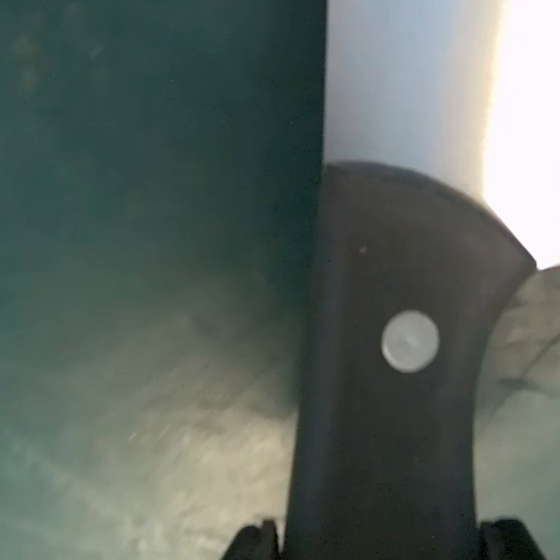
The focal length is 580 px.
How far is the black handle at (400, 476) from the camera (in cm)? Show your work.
Real size ~ 2.3 cm
Edge pixels: (294, 465), (473, 484)
Size in pixels = sqrt((473 - 294)**2 + (484 - 465)**2) = 180 px
Distance from the camera = focal length * real size / size in pixels = 580 * 2.3 / 180 = 7.4 cm
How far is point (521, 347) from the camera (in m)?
0.114
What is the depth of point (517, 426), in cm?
11.8
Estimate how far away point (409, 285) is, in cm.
7.5
